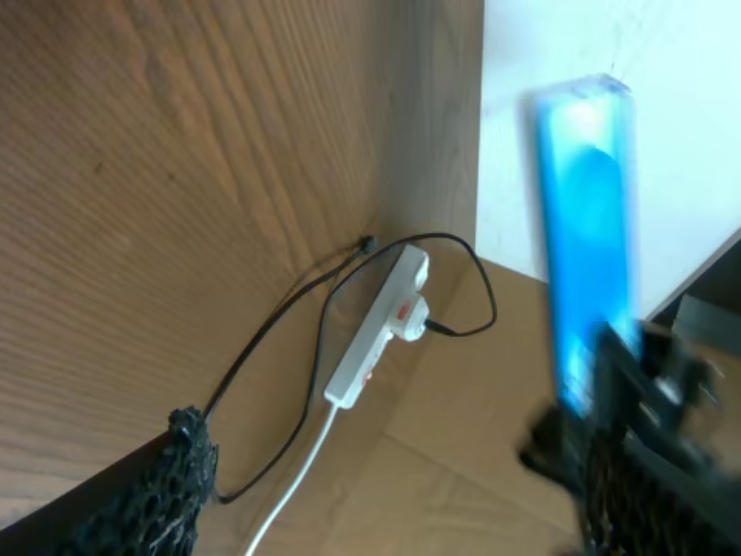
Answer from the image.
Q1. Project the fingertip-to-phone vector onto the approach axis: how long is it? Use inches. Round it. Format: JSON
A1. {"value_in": 6}

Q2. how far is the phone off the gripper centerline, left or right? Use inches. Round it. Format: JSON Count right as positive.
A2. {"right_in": 3}

